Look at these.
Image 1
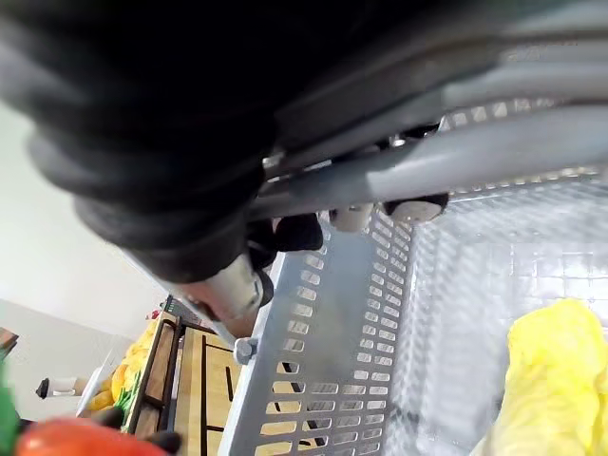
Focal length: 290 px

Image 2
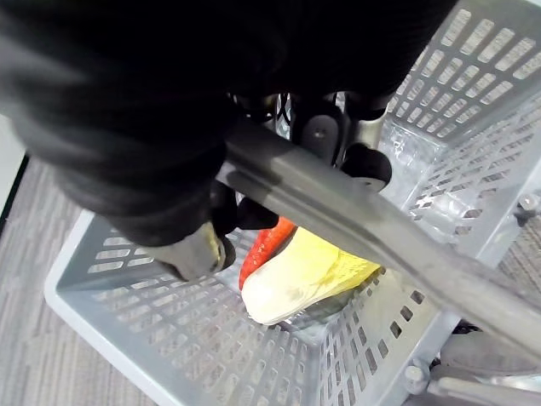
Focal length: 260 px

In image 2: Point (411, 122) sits 34 cm from the camera.
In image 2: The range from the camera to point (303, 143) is 10 cm.
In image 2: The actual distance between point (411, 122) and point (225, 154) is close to 34 cm.
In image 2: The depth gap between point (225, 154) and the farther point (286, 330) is 27 cm.
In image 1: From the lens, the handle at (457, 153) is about 6 cm away.
